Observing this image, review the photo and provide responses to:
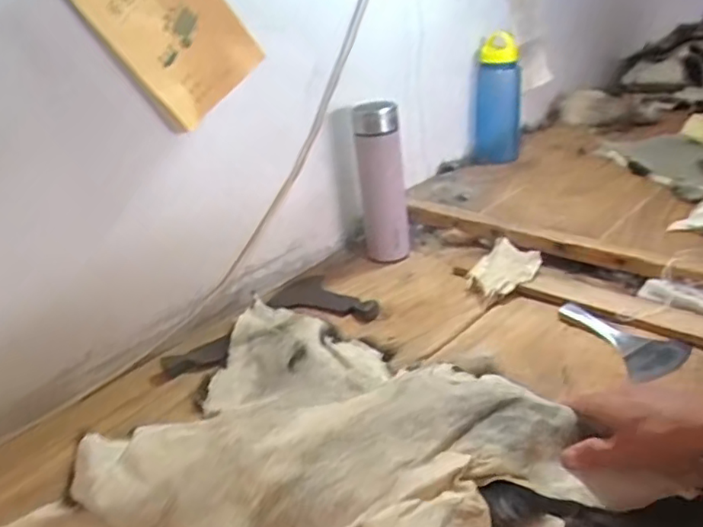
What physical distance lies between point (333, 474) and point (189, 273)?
0.43 m

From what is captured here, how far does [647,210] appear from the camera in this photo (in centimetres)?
89.4

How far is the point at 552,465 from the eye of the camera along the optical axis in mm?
457

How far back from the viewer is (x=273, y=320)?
2.448 feet

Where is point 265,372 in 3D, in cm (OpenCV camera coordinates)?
(-9.3, 11.8, 64.4)

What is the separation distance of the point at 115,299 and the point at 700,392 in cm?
63.8

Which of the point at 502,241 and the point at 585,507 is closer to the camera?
the point at 585,507

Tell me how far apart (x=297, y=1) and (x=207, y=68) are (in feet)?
1.22

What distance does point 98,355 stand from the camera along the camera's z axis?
691 mm

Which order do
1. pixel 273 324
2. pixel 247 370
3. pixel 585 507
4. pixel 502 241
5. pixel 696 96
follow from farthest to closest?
pixel 696 96 > pixel 502 241 > pixel 273 324 > pixel 247 370 > pixel 585 507

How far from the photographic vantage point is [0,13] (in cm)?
51.6

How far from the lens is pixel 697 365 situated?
0.61m

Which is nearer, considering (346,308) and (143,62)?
(143,62)

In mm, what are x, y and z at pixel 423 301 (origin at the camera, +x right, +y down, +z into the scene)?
(96, 50, 787)

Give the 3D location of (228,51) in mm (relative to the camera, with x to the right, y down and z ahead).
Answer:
(-134, -230, 648)

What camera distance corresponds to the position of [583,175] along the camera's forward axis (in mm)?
1064

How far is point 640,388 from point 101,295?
595 mm

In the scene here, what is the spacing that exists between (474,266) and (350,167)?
22.0cm

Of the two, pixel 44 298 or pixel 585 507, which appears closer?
pixel 585 507

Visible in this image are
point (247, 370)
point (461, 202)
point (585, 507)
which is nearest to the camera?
point (585, 507)

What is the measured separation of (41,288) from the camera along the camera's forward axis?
25.68 inches

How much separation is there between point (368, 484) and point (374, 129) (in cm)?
51.6

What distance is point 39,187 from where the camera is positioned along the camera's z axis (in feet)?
2.09
